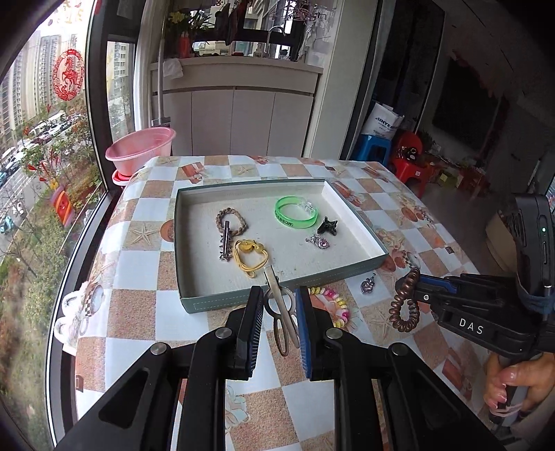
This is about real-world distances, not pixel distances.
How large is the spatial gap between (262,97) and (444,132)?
266.1cm

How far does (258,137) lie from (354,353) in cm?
163.3

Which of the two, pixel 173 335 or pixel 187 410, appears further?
pixel 173 335

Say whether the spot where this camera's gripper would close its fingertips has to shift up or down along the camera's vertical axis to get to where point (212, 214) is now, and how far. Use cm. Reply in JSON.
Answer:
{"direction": "up", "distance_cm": 7.3}

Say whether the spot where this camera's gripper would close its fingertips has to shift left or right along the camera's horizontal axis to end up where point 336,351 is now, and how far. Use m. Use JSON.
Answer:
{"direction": "right", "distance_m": 0.021}

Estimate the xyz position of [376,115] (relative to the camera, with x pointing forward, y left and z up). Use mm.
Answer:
(1407, -782, 990)

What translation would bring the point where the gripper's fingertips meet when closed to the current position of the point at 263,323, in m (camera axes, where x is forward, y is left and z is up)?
(0.099, 0.018, -0.063)

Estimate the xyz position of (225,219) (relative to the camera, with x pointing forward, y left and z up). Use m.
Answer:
(0.338, 0.088, 0.029)

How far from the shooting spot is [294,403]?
167 millimetres

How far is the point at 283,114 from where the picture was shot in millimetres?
1380

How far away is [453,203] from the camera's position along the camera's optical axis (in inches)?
79.39

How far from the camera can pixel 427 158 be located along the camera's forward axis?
6.722 feet

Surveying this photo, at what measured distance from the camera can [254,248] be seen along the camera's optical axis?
0.293 meters

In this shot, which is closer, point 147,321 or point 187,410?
point 187,410

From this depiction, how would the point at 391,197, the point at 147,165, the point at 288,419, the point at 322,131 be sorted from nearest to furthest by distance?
the point at 288,419 < the point at 147,165 < the point at 391,197 < the point at 322,131

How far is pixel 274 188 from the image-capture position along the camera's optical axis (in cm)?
39.6

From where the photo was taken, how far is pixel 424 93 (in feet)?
4.995

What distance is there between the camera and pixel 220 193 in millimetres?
363

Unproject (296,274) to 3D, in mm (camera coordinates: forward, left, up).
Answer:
(284, -23, -49)

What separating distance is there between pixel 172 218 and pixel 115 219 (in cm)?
11.5

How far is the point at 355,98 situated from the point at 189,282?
5.250 feet

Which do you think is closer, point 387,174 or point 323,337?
point 323,337

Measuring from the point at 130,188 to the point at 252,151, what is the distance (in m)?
1.324

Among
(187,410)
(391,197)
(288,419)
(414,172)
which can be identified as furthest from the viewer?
(414,172)

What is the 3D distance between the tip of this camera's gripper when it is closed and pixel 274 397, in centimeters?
13.1

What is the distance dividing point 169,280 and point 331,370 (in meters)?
0.241

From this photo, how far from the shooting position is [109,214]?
33.65 inches
